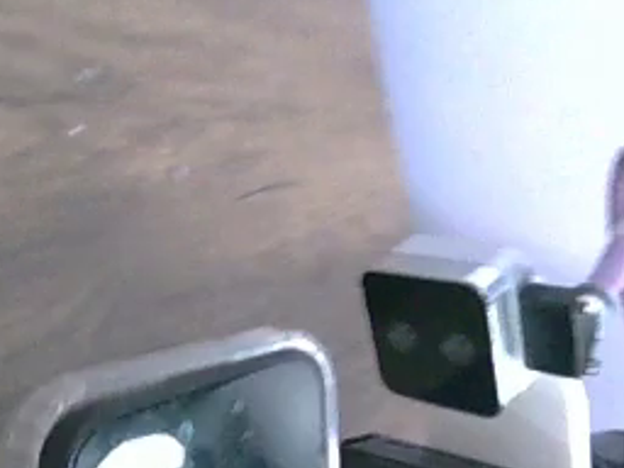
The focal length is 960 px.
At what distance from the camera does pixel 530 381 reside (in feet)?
0.836

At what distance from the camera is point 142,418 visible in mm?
164

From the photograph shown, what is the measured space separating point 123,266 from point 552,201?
0.410 metres

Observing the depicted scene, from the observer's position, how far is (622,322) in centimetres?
70.3

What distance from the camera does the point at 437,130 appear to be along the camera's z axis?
0.741 metres

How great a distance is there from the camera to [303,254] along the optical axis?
21.44 inches

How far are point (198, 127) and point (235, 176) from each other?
0.116ft

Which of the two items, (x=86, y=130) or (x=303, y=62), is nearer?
(x=86, y=130)

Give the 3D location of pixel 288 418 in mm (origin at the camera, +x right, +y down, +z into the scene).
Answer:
(-5, 38, 194)

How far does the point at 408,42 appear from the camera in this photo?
74.2 cm

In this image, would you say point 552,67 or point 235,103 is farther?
point 552,67

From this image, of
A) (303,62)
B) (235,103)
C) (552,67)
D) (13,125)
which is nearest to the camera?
(13,125)

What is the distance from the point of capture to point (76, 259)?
0.369 metres

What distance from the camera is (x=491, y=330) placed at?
24.3 cm

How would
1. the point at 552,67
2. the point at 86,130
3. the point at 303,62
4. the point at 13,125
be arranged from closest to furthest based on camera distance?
the point at 13,125
the point at 86,130
the point at 303,62
the point at 552,67

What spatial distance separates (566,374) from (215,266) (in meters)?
0.239

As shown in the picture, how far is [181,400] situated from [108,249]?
22.8 centimetres

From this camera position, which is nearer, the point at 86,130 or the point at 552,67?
the point at 86,130

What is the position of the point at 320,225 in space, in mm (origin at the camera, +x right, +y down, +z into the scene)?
(5, -4, 571)

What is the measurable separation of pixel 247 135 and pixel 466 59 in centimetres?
27.5

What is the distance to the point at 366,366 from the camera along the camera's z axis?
0.598 meters

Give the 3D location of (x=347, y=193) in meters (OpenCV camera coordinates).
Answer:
(0.022, -0.024, 0.612)

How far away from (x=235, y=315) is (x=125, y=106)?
0.375ft
